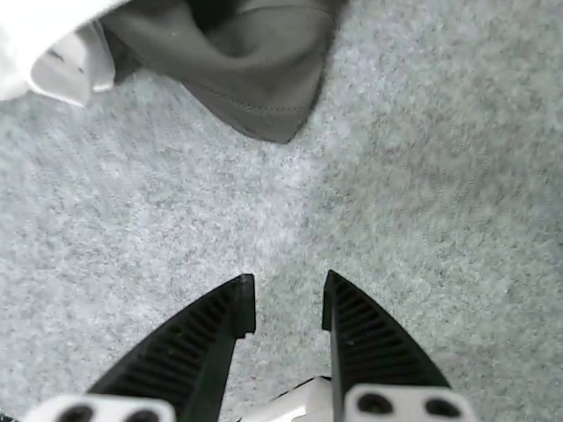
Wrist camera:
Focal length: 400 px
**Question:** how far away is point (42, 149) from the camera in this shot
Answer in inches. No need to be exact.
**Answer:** Its depth is about 7 inches.

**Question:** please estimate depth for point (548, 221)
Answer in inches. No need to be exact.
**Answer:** Maybe 7 inches.

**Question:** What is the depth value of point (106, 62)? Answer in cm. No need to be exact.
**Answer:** The camera is 14 centimetres from point (106, 62).

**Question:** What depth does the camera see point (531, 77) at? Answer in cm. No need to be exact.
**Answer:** It's 15 centimetres away.

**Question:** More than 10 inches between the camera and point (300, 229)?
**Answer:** no

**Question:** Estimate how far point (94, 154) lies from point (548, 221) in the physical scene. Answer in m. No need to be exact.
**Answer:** About 0.20 metres apart.

